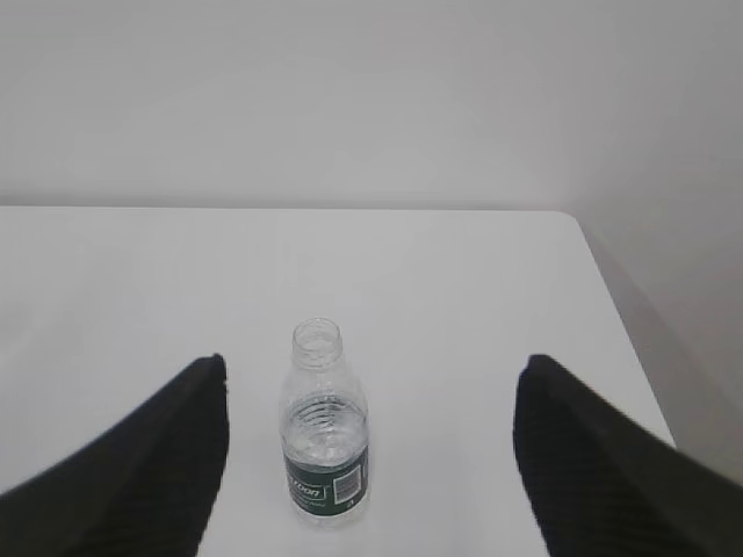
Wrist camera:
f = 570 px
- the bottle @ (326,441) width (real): 2.2 in
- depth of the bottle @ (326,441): 14.2 in
